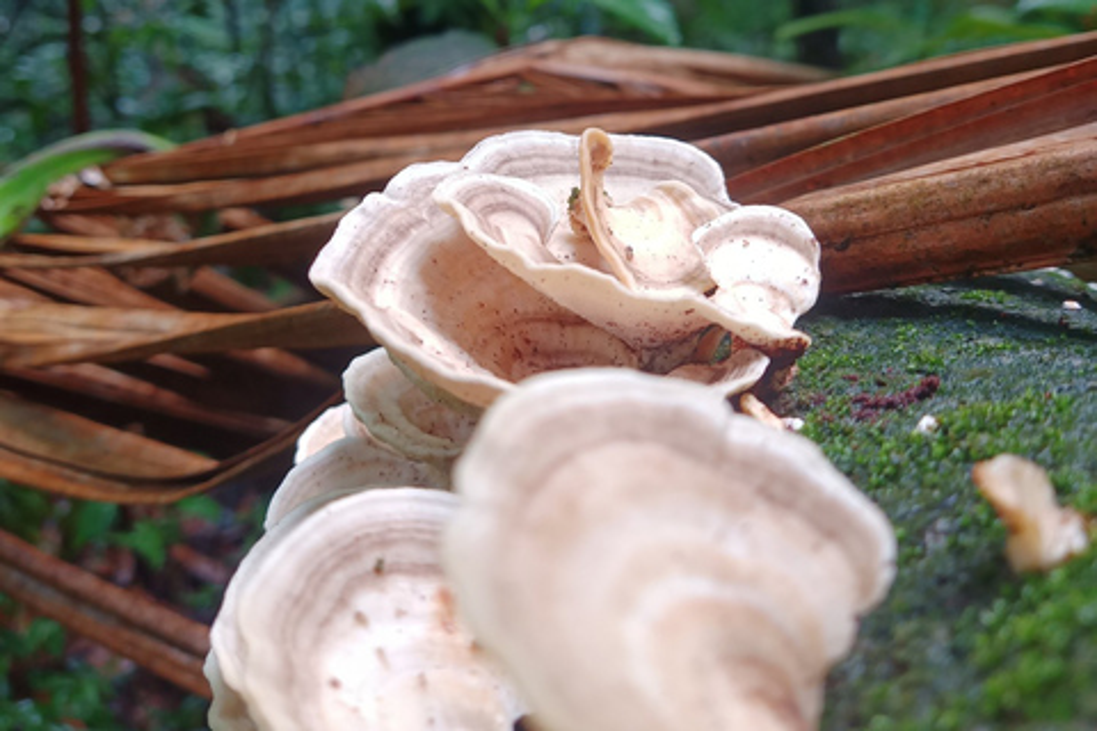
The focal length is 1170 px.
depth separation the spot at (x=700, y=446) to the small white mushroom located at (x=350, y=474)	6.8 centimeters.
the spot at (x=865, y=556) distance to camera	12.2 centimeters.
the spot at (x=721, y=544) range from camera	11.8 centimeters.
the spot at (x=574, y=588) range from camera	11.3 centimeters.
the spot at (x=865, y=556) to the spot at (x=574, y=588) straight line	3.2 centimeters.
